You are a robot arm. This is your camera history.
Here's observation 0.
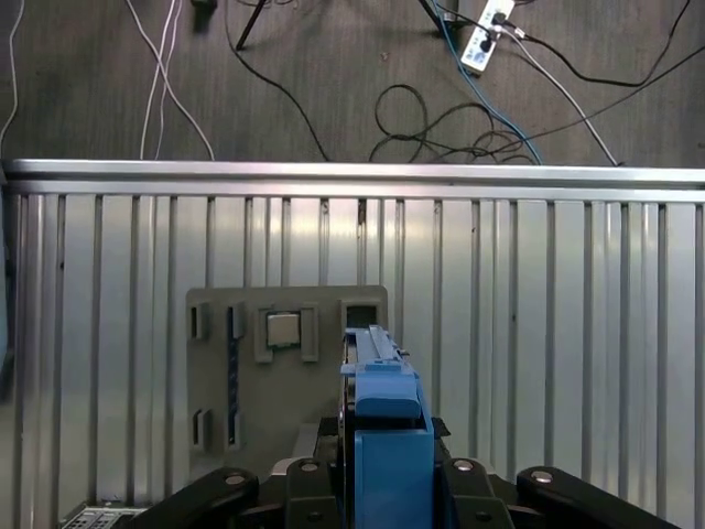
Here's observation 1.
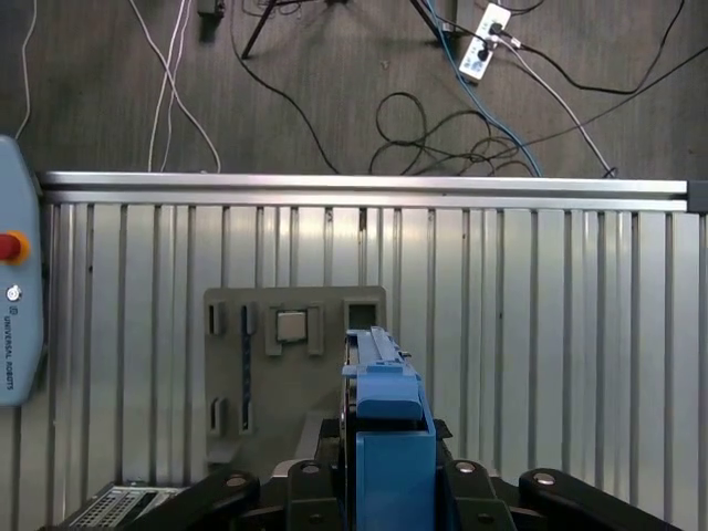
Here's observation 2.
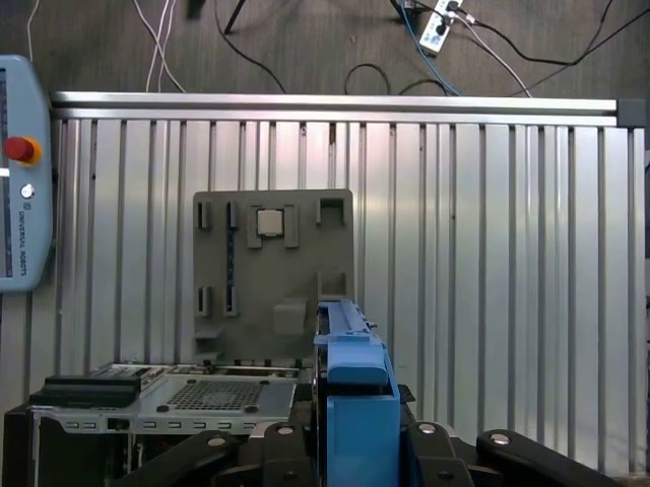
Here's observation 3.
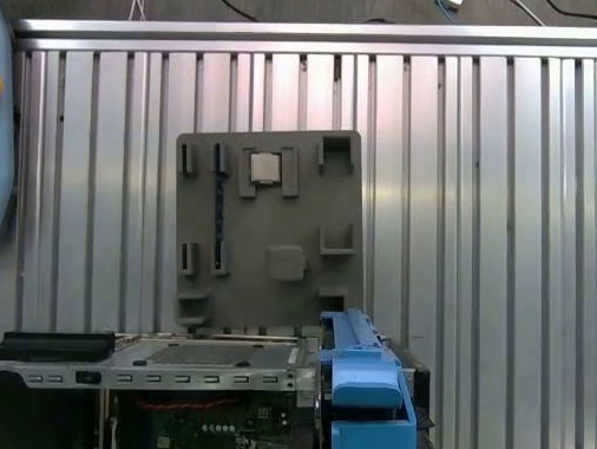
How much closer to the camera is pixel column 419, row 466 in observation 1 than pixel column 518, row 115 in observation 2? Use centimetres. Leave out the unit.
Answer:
42.0
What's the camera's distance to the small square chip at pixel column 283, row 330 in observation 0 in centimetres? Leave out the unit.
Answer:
44.1
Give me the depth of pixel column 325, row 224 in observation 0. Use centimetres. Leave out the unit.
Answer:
46.6
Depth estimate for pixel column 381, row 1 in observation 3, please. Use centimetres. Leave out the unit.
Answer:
143.1
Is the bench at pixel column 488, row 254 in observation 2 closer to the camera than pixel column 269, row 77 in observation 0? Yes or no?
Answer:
Yes.
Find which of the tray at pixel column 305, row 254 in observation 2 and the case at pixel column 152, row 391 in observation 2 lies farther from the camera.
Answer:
tray
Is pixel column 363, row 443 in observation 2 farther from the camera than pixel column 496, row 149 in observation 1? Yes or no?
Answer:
No.
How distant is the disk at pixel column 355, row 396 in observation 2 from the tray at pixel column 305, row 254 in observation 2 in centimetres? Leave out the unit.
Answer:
40.4
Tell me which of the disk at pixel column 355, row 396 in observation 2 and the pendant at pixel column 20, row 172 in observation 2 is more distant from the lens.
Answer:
pendant
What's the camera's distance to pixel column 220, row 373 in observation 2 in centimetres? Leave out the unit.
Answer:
48.3
